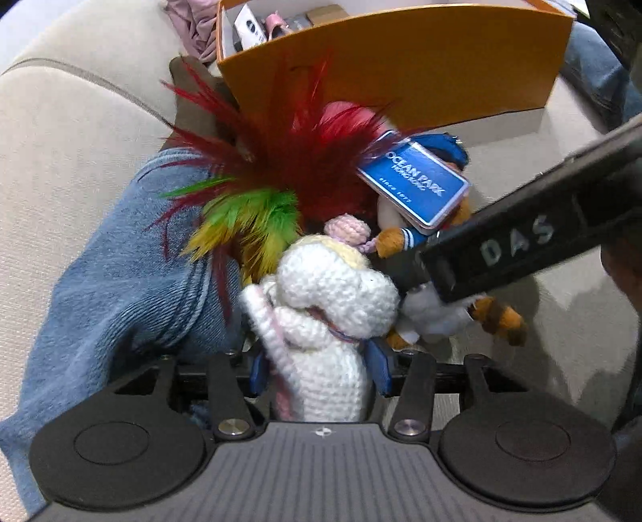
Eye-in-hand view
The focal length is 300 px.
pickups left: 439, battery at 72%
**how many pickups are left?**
there are 439 pickups left.

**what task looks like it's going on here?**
picking up a white crocheted toy

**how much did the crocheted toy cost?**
can't tell from a photo

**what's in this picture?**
a black gripper is over a white crocheted toy on a light couch, with red and yellow-green feathers, a blue card deck, some denim and an orange-brown box around it.

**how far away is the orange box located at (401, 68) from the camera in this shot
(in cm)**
about 16.3 cm

